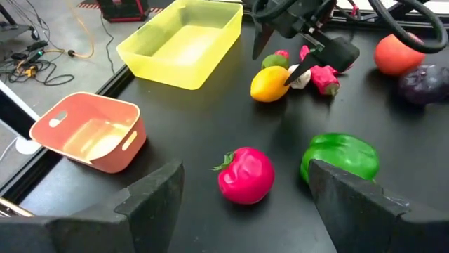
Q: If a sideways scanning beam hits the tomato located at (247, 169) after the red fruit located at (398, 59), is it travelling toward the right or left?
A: left
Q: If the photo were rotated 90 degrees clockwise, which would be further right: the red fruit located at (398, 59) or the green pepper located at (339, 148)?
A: the red fruit
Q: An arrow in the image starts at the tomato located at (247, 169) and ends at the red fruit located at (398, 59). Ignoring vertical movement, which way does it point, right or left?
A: right
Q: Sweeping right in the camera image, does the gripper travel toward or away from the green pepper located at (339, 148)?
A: toward
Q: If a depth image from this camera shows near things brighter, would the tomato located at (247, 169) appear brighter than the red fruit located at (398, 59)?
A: yes
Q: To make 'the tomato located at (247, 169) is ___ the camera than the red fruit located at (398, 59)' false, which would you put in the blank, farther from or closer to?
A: farther from
